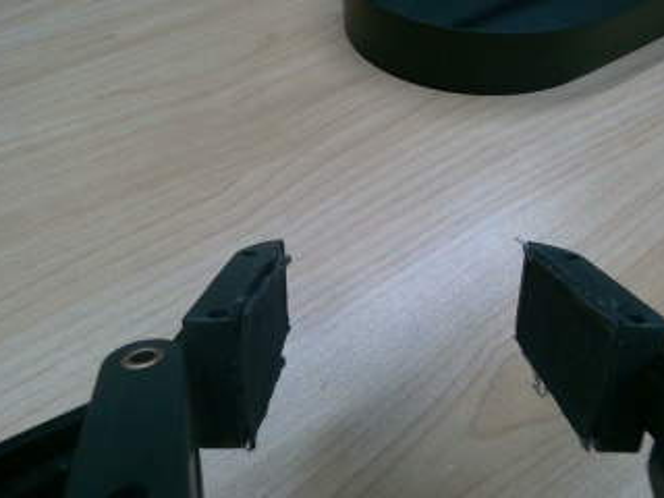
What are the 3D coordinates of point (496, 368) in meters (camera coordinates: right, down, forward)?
(0.050, 0.036, 0.133)

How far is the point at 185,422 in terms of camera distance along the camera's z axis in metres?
0.057

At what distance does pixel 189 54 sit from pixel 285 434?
0.210 metres

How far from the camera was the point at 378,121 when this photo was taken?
20.6cm

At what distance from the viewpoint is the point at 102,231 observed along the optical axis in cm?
17.9

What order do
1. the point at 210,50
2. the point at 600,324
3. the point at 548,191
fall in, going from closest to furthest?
the point at 600,324
the point at 548,191
the point at 210,50

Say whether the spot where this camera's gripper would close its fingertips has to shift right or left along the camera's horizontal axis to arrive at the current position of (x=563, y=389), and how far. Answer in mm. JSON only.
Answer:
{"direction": "right", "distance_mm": 26}

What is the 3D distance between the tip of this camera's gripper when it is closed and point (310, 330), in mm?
45

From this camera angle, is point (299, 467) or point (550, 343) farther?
point (299, 467)

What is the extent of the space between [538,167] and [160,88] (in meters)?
0.186

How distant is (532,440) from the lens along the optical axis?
0.120 meters

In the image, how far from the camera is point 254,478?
0.402 feet

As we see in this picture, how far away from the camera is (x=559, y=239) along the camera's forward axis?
0.520ft

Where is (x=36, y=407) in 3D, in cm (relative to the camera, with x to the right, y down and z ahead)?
(-8.8, 4.8, 14.0)

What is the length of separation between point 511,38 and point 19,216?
0.714 ft

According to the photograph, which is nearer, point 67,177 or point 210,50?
point 67,177

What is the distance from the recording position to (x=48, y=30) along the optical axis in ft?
0.914

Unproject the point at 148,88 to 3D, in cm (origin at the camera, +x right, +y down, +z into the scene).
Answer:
(-9.3, -8.2, 23.4)

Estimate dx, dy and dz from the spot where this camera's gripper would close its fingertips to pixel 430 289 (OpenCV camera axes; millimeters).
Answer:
(17, 6, 39)

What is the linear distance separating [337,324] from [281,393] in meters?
0.027

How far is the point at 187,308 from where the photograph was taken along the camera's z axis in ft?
0.510

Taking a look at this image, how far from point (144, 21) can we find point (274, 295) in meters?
0.257

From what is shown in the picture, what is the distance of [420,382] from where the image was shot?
13.3cm

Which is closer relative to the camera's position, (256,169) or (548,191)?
(548,191)

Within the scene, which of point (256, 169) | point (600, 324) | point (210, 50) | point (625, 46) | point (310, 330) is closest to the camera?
point (600, 324)

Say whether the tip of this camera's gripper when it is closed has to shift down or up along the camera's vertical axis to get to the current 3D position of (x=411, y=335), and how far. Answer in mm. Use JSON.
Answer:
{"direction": "down", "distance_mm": 20}

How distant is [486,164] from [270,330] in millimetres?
132
